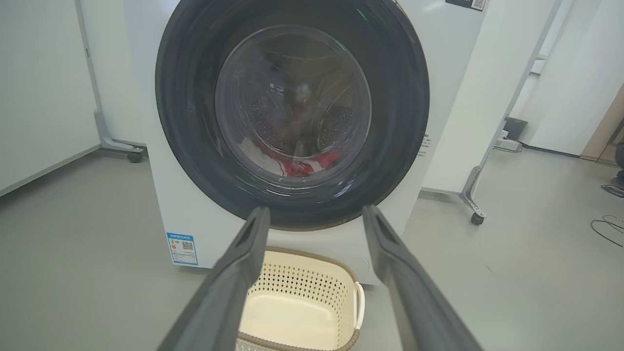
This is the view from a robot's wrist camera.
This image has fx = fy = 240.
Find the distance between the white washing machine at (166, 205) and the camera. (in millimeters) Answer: 529 mm
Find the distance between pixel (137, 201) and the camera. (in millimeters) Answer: 863 mm
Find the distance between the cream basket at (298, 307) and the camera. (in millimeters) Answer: 591 mm
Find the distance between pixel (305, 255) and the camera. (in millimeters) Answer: 570 mm
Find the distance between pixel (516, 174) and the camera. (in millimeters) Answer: 1876 mm
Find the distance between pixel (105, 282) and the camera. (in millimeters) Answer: 566 mm
